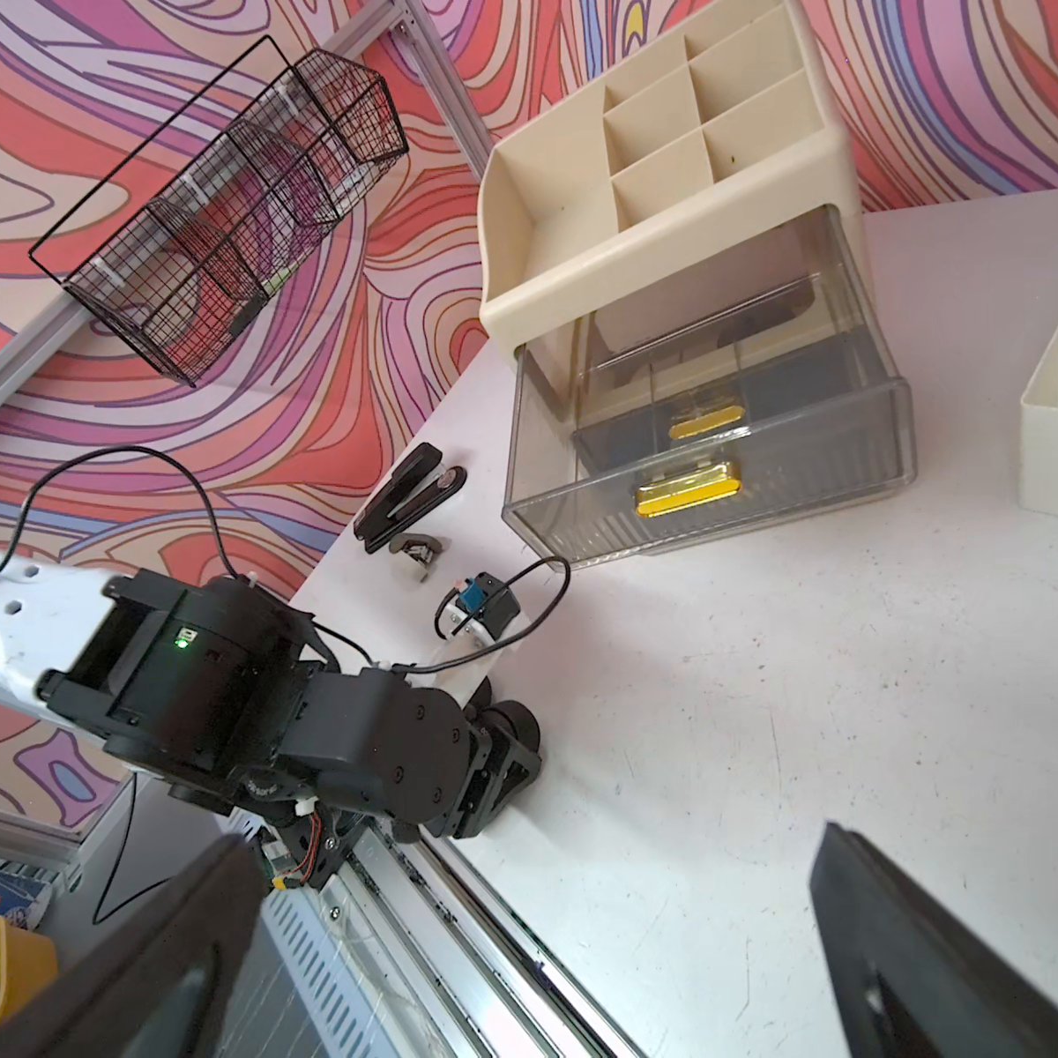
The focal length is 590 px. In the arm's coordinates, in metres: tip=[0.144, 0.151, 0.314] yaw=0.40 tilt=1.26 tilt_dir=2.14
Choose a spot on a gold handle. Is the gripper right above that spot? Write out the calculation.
Gold handle: pixel (710, 482)
Spot straight below the gripper: (838, 1043)
Gap right in the picture ≈ 0.027 m (as if seen from straight overhead; perspective puts the point's pixel left of the landing spot)
Gap up in the picture ≈ 0.174 m
Picture right, in the arm's axes = (cos(yaw), sin(yaw)) = (cos(0.40), sin(0.40)) = (0.921, 0.389)
Picture up, in the arm's axes = (-sin(yaw), cos(yaw)) = (-0.389, 0.921)
Move = gap right × picture right + gap up × picture up = 0.027 × (0.921, 0.389) + 0.174 × (-0.389, 0.921) = (-0.043, 0.171) m
Target = tip + move = (0.144, 0.151) + (-0.043, 0.171) = (0.101, 0.322) m
Length of the move = √((-0.043)² + 0.171²) = 0.176 m
Lined up (within 0.02 m)? 0.176 ≥ 0.02, so no
